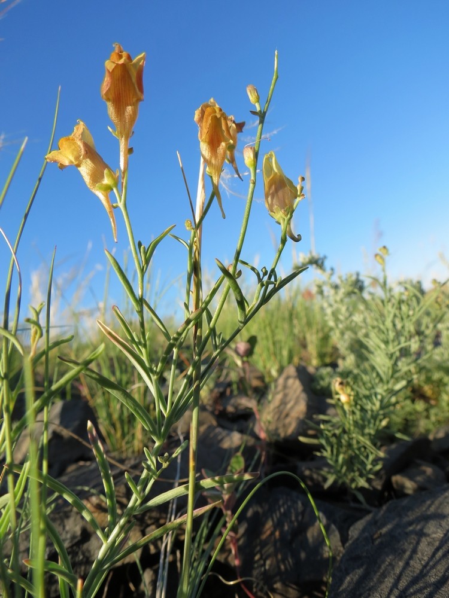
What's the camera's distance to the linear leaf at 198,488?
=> roughly 0.143 meters
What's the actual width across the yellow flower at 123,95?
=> roughly 0.010 meters
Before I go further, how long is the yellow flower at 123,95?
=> roughly 0.029 meters
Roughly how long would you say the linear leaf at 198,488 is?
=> roughly 0.030 meters
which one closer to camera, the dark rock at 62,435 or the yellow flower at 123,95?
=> the yellow flower
